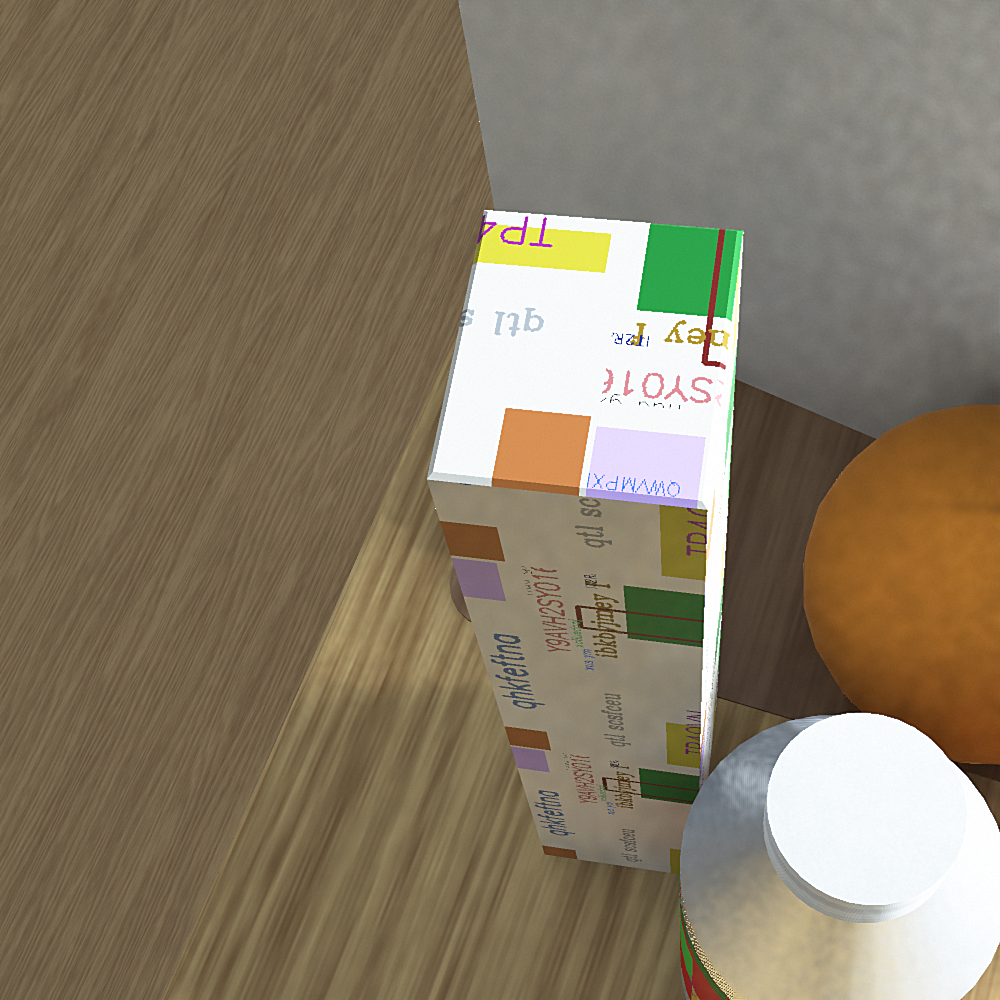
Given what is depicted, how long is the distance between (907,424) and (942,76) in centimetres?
8.6

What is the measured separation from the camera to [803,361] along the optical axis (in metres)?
0.41

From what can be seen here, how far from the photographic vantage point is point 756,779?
0.27 metres

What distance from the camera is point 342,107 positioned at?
1.34 m

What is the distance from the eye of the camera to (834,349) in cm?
39.3

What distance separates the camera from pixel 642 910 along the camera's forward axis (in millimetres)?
372

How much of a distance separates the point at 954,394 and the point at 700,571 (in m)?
0.19

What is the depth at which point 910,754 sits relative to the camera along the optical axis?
0.25 metres

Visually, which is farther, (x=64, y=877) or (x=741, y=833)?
(x=64, y=877)

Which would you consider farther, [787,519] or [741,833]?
[787,519]

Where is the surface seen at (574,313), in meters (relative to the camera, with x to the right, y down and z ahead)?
(0.010, -0.025, 0.212)

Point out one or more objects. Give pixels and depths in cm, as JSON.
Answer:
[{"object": "bottle", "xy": [838, 868], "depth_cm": 24.0}]

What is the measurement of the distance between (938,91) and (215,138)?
1115mm

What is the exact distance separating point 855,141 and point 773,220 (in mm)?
40

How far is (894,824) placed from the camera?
24.2cm

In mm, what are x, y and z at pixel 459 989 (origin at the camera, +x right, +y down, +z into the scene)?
(-9, 113, 368)

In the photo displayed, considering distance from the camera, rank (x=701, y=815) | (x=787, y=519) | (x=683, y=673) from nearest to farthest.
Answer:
(x=683, y=673)
(x=701, y=815)
(x=787, y=519)

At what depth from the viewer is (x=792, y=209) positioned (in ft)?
1.16
